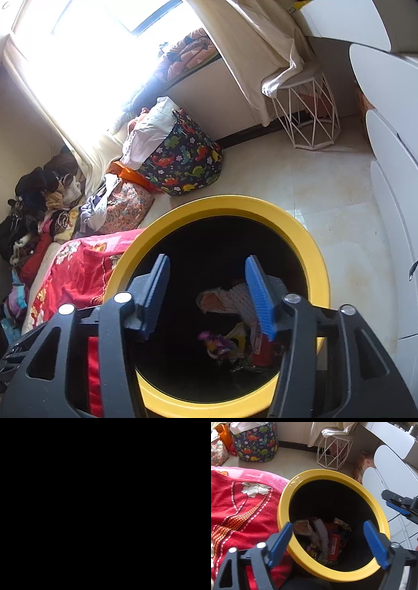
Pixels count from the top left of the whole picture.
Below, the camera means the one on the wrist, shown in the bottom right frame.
Which would the camera see as farther away: the dinosaur-print laundry basket located at (257, 437) or pixel (282, 449)?
Answer: Pixel (282, 449)
Which sits closer to the camera, pixel (342, 503) or the white dresser located at (398, 482), in this frame?
Answer: Pixel (342, 503)
Please determine how far apart the dinosaur-print laundry basket located at (257, 437) and the white dresser located at (398, 482) are. (Unit: mm)
Answer: 1142 millimetres
If you stretched a string from pixel (342, 503) straight to pixel (331, 428), how long would it be in mm?
Answer: 998 millimetres
Which of these two is further from the camera: pixel (274, 512), pixel (331, 428)?
Answer: Pixel (331, 428)
Compute the norm of the vector from pixel (328, 522) to pixel (282, 449). (Unit: mm)
Answer: 1266 millimetres
Is pixel (276, 548) nearer to the camera than pixel (277, 485), or the other way round?
Answer: Pixel (276, 548)
How far from the camera would you say pixel (328, 522) is in mm?
Answer: 393 millimetres
